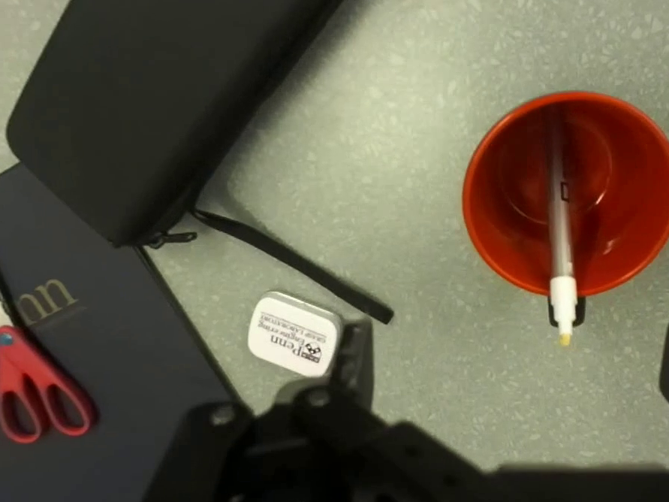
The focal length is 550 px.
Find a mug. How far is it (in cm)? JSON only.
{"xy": [632, 181], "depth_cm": 26.9}
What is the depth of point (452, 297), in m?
0.348
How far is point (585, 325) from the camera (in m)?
0.337
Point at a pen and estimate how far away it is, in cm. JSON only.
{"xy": [561, 232], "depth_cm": 24.8}
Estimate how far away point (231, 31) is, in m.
0.262
